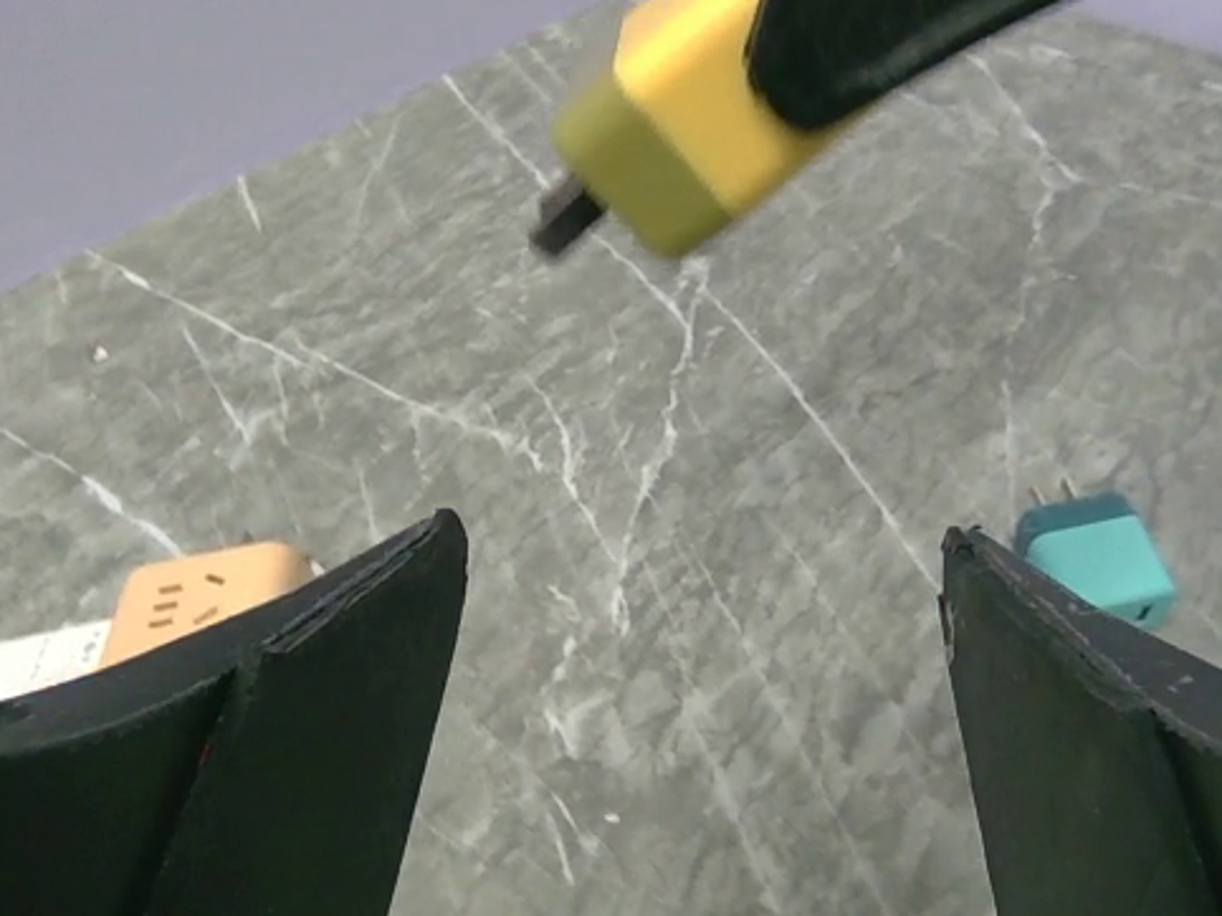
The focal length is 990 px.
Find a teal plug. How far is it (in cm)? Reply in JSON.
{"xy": [1089, 542], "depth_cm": 34.4}
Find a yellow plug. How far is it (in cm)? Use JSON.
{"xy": [674, 145], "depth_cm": 12.4}
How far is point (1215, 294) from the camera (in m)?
0.471
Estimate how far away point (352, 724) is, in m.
0.108
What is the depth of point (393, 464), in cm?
42.0
